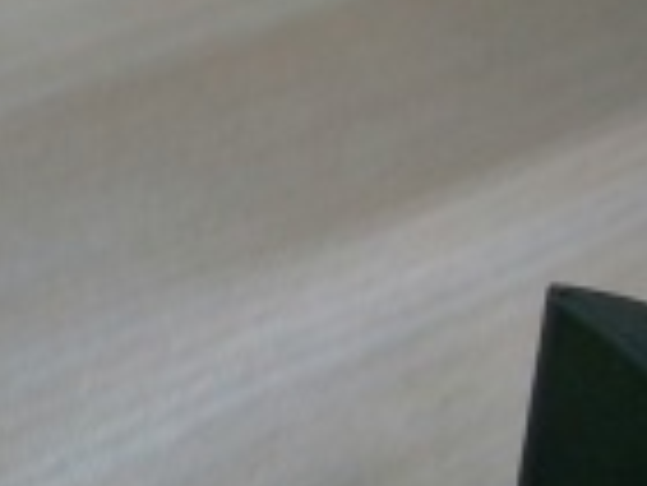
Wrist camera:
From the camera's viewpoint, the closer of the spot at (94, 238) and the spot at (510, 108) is the spot at (94, 238).
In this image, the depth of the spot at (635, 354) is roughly 8.9 centimeters.
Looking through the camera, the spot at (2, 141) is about 13.1 centimeters away.
